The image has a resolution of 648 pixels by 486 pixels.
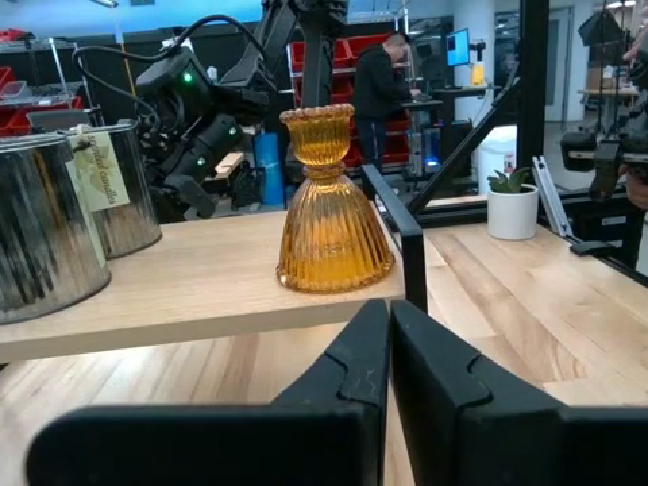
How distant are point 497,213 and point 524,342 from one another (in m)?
0.315

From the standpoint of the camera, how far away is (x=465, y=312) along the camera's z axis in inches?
19.04

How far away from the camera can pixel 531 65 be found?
0.688m

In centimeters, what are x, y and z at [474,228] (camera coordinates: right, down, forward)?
(26.4, -2.5, 75.1)

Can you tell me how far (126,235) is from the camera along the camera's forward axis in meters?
0.331

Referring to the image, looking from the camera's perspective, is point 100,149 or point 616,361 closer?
point 100,149

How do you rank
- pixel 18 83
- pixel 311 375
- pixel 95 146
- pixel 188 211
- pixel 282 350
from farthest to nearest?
pixel 18 83 > pixel 188 211 > pixel 282 350 > pixel 95 146 > pixel 311 375

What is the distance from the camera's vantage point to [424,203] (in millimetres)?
769

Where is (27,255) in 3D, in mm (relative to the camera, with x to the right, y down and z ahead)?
(-153, 7, 233)

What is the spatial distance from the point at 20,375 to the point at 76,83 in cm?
399.6

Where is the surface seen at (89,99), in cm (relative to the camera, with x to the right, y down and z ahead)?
(-196.4, -120.8, 377.9)

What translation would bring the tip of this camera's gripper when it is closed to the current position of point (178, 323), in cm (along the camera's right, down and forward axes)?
(-8.8, 2.0, 11.0)

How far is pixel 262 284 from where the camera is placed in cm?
25.2

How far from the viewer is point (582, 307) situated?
1.521 feet

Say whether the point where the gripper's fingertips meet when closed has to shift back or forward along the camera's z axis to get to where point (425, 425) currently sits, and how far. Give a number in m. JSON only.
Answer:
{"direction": "back", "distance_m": 0.037}

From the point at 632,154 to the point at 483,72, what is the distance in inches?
143.41

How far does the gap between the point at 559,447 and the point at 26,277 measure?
26.6 cm

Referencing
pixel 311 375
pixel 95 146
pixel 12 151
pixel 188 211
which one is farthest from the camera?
pixel 188 211

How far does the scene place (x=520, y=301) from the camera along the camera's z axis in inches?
19.40

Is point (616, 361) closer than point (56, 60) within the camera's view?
Yes

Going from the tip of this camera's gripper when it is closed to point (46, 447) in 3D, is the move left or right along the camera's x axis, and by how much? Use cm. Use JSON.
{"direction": "left", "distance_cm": 3.9}

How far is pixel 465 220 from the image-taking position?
0.781 m

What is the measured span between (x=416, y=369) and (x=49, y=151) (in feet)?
0.789

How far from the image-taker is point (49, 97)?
359.3 cm

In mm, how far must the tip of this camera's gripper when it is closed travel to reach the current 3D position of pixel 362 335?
28

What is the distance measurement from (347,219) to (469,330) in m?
0.279

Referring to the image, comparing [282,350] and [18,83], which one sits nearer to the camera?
[282,350]
